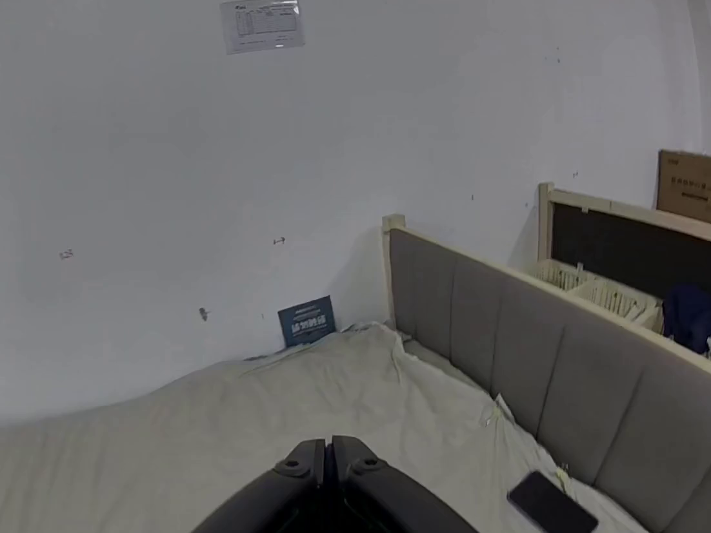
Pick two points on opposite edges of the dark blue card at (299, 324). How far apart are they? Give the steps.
Real size ~ 17.4 cm
Edge pixels: (282, 330), (333, 314)
Size in pixels = sqrt((333 - 282)**2 + (330 - 314)**2) = 53 px
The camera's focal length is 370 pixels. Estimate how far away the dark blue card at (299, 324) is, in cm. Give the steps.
Depth = focal length * real size / size in pixels = 370 * 17.4 / 53 = 121.5 cm
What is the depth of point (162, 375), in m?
1.036
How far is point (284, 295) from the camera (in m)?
1.119
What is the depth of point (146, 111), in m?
0.813
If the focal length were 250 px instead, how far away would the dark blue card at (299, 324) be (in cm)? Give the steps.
Depth = focal length * real size / size in pixels = 250 * 17.4 / 53 = 82.1 cm
